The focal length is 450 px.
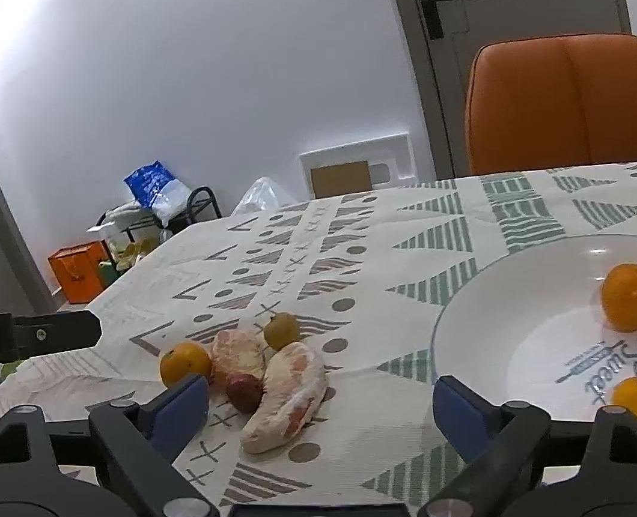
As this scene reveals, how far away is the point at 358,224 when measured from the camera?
0.487 meters

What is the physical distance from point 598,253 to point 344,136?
1605 millimetres

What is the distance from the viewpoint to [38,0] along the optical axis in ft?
5.778

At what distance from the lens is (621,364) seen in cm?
20.9

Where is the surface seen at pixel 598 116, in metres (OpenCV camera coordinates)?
(0.507, -0.262, 0.671)

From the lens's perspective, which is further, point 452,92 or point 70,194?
point 70,194

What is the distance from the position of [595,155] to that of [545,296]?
23.47 inches

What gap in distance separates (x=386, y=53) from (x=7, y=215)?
7.677 ft

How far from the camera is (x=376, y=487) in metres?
0.200

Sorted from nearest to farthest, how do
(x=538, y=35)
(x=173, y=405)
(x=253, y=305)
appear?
1. (x=173, y=405)
2. (x=253, y=305)
3. (x=538, y=35)

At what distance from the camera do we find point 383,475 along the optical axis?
205 millimetres

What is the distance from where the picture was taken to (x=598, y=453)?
6.4 cm

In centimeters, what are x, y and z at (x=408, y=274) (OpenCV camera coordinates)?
(7.5, 1.3, 37.0)

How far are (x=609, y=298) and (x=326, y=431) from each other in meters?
0.187

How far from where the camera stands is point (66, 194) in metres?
2.312

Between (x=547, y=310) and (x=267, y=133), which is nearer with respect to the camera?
(x=547, y=310)

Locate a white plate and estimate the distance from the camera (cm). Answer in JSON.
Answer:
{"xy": [506, 332], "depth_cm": 25.3}

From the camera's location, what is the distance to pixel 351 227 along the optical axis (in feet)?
1.585
